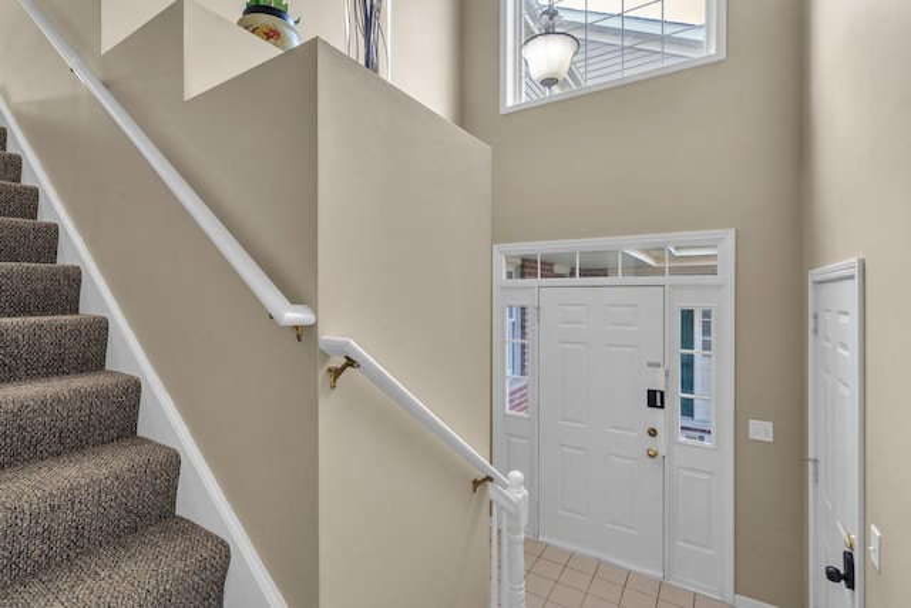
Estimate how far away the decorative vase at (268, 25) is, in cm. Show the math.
Edges: (243, 10), (300, 41)
Real size ≈ 20.7 cm
Apparent size = √((300 - 243)² + (41 - 10)²) = 65 px
Focal length ≈ 470 px
Depth = focal length × real size / apparent size = 470 × 20.7 / 65 = 149.7 cm
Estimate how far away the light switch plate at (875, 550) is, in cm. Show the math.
Edges: (875, 525), (874, 567)
Real size ≈ 12.8 cm
Apparent size = √((875 - 874)² + (567 - 525)²) = 42 px
Depth = focal length × real size / apparent size = 470 × 12.8 / 42 = 143.2 cm
